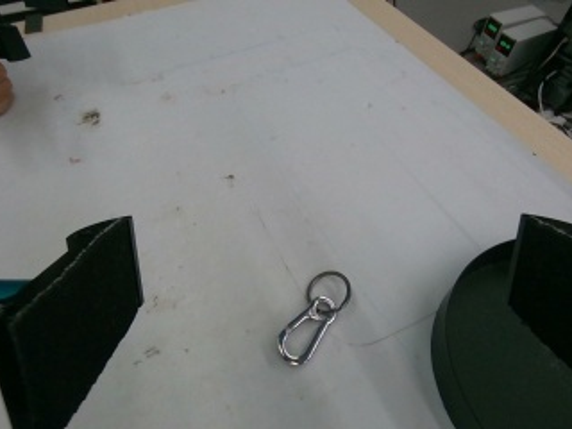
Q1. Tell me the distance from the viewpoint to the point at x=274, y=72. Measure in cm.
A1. Its depth is about 40.3 cm.

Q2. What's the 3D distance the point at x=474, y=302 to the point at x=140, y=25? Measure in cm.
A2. Approximately 46.1 cm.

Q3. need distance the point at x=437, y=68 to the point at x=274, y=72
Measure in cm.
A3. I get 18.5 cm.

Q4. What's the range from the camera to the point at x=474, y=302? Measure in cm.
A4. Depth: 25.3 cm.

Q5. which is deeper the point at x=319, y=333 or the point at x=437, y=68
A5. The more distant is the point at x=437, y=68.

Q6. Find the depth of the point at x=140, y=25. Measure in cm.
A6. The camera is 46.1 cm from the point at x=140, y=25.

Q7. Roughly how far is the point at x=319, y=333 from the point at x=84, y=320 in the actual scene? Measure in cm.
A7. Best guess: 18.6 cm.

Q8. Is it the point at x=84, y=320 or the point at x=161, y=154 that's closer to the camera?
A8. The point at x=84, y=320 is the nearer one.

